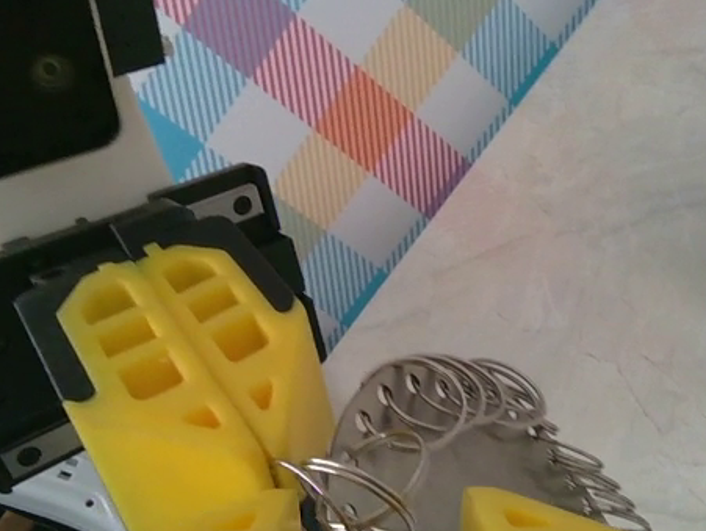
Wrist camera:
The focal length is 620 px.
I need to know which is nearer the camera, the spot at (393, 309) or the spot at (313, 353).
the spot at (313, 353)
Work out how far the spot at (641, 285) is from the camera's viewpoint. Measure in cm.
39.3 centimetres
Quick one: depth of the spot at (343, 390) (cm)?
65.1 centimetres
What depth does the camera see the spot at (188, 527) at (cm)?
7.7 centimetres
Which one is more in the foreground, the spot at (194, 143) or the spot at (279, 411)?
the spot at (279, 411)
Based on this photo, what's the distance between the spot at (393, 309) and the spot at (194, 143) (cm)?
28.8 centimetres
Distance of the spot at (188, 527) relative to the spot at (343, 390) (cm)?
58.2 centimetres
